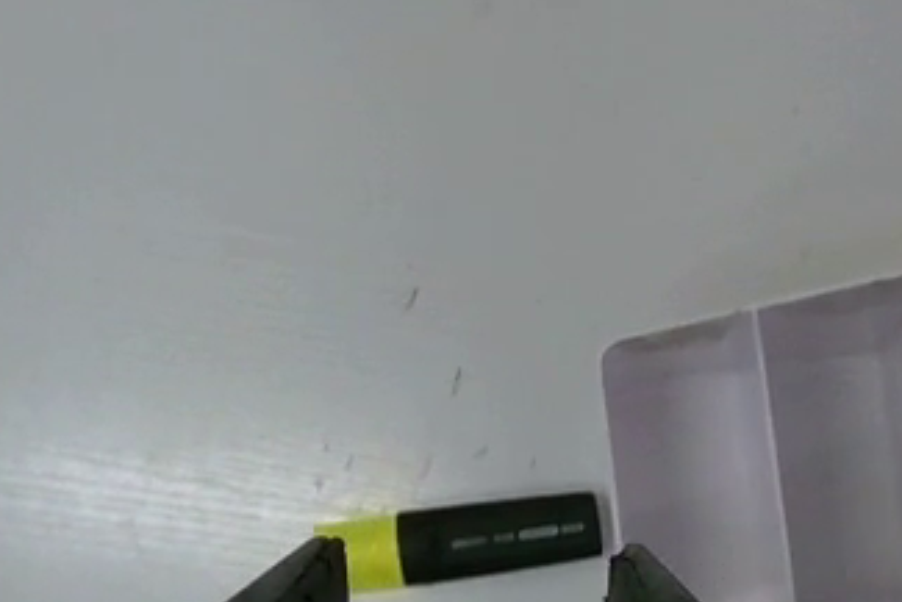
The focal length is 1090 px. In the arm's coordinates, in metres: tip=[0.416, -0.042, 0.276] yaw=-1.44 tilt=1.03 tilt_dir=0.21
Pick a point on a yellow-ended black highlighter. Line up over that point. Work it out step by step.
Yellow-ended black highlighter: pixel (426, 545)
Where the gripper would land: (603, 585)
Gap right in the image ~ -0.063 m
Gap up in the image ~ 0.014 m
Image right, in the arm's axes = (cos(yaw), sin(yaw)) = (cos(-1.44), sin(-1.44)) = (0.130, -0.991)
Image up, in the arm's axes = (-sin(yaw), cos(yaw)) = (0.991, 0.130)
Move = gap right * image right + gap up * image up = -0.063 * (0.130, -0.991) + 0.014 * (0.991, 0.130) = (0.006, 0.064) m
New position = tip + move = (0.416, -0.042) + (0.006, 0.064) = (0.422, 0.022) m
Distance to move = sqrt(0.006**2 + 0.064**2) = 0.064 m
Lined up to begin with (within 0.02 m)? 0.064 >= 0.02, so no
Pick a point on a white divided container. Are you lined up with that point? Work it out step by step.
White divided container: pixel (803, 461)
Where the gripper would land: (603, 585)
Gap right in the image ~ 0.072 m
Gap up in the image ~ 0.043 m
Image right, in the arm's axes = (cos(yaw), sin(yaw)) = (cos(-1.44), sin(-1.44)) = (0.130, -0.991)
Image up, in the arm's axes = (-sin(yaw), cos(yaw)) = (0.991, 0.130)
Move = gap right * image right + gap up * image up = 0.072 * (0.130, -0.991) + 0.043 * (0.991, 0.130) = (0.052, -0.066) m
New position = tip + move = (0.416, -0.042) + (0.052, -0.066) = (0.468, -0.108) m
Distance to move = sqrt(0.052**2 + (-0.066)**2) = 0.084 m
Lined up (within 0.02 m)? 0.084 >= 0.02, so no
